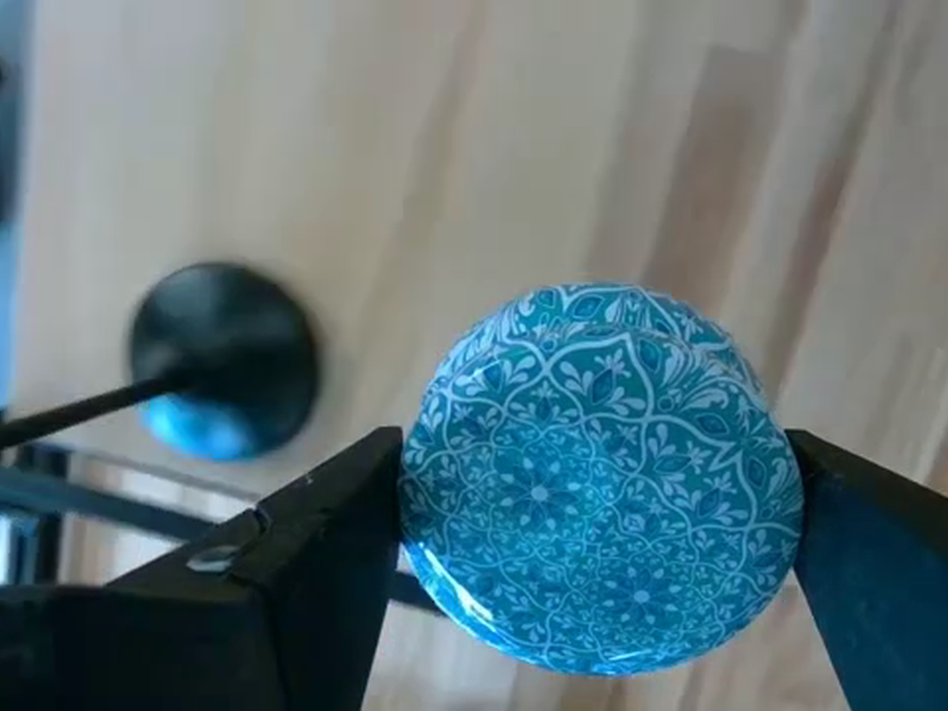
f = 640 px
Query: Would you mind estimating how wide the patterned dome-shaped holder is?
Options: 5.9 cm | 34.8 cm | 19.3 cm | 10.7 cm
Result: 5.9 cm
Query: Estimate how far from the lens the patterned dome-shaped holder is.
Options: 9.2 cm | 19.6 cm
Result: 9.2 cm
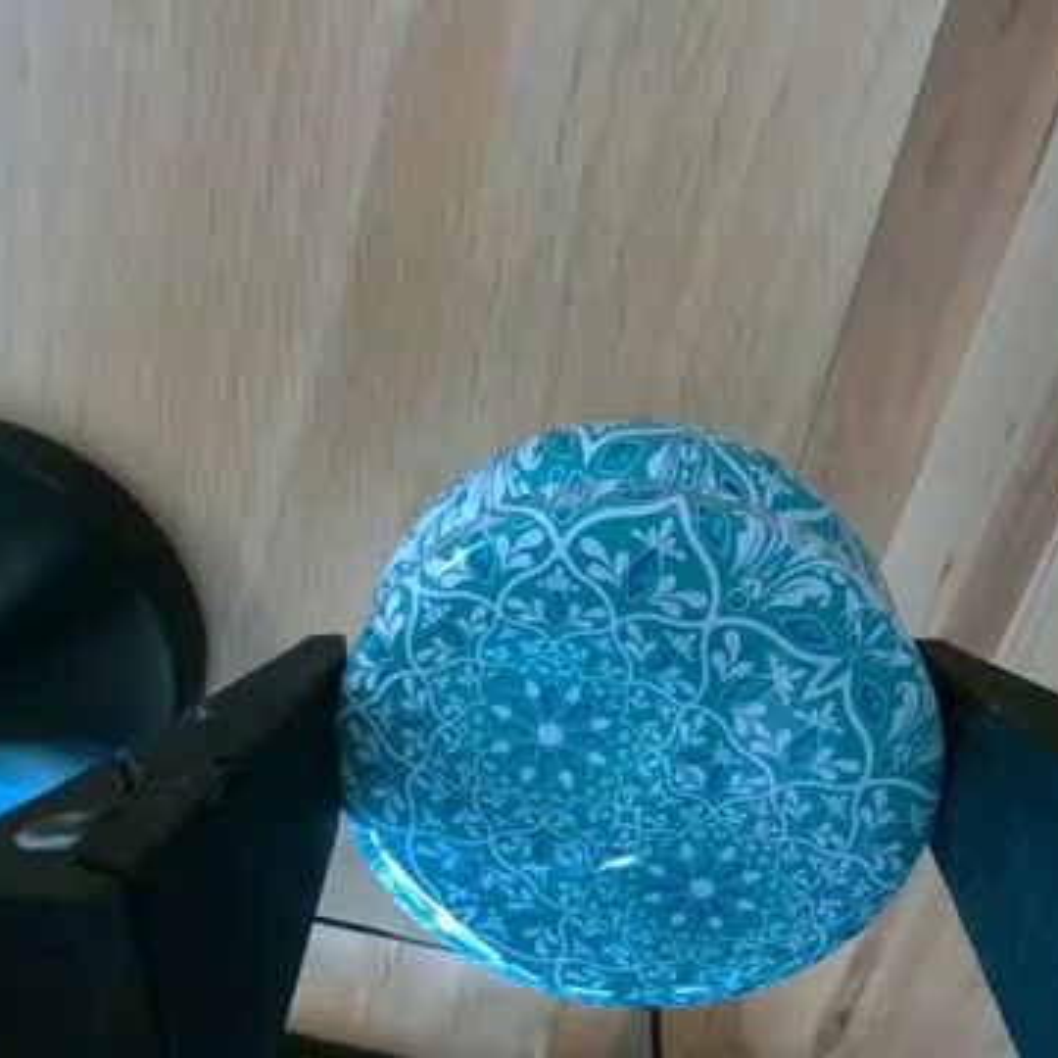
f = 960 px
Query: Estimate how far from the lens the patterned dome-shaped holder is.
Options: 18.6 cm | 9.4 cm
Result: 9.4 cm
